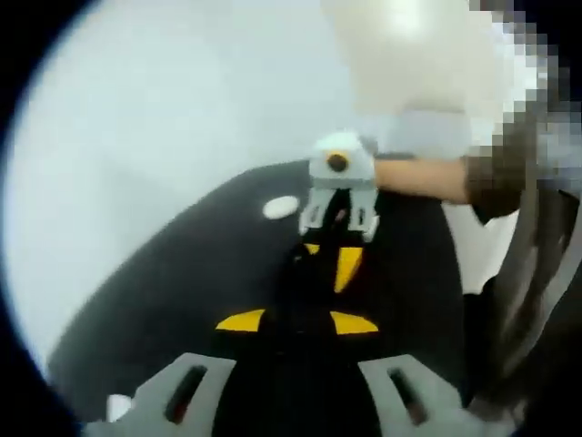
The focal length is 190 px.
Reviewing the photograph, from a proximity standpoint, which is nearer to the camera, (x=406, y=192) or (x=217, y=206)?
(x=406, y=192)

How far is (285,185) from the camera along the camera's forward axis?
1.634 feet

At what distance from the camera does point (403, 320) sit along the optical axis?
132mm

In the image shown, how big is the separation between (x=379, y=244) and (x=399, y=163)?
0.517ft

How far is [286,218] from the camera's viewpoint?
1.111 ft

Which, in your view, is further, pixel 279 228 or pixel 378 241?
pixel 279 228

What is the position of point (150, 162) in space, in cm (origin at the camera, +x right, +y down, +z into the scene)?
(-45.4, -19.0, 45.1)

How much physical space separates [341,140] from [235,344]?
21.3 cm

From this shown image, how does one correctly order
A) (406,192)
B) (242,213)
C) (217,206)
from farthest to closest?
(217,206) > (242,213) > (406,192)

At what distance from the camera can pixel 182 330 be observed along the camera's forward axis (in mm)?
169

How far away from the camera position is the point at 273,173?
25.05 inches

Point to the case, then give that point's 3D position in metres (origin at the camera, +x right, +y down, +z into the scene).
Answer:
[280, 208], at (-0.027, -0.027, 0.334)

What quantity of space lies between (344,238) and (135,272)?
42.8cm

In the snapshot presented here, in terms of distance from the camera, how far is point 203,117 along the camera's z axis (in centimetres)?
58.3

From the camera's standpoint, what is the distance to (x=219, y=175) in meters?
0.697

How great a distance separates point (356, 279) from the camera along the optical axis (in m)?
0.188

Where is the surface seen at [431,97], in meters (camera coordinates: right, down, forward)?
(0.415, -0.385, 0.384)

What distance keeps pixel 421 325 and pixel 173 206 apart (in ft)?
2.241
